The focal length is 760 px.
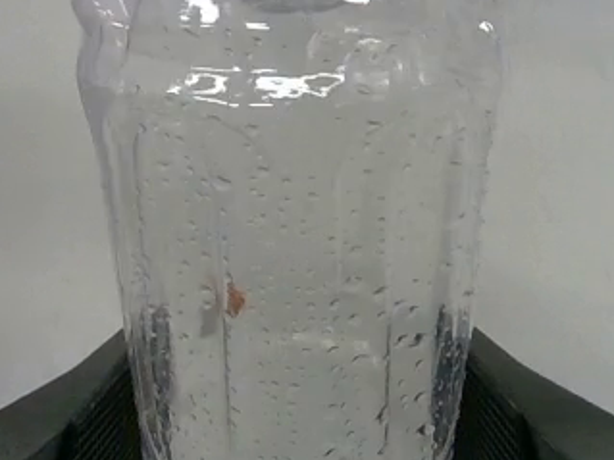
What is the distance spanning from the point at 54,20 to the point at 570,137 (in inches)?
11.26

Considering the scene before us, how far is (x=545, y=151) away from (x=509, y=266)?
5.1 cm

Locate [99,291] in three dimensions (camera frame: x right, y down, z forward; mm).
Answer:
(-108, 32, 392)

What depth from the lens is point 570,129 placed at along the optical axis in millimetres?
315

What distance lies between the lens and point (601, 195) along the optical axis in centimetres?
30.8

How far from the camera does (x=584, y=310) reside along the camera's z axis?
306mm

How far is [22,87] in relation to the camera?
427 millimetres

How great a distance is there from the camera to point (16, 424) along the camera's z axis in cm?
9.0

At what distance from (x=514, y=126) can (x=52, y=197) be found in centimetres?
24.4

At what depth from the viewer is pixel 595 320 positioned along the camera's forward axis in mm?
304

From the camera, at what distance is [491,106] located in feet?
1.056

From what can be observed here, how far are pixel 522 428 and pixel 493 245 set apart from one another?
0.242 meters

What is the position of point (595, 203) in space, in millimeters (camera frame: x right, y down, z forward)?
(118, -11, 308)

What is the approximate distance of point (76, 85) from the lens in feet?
1.356

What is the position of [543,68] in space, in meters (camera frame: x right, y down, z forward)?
(0.101, -0.069, 0.322)

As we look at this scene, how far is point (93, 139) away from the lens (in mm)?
403
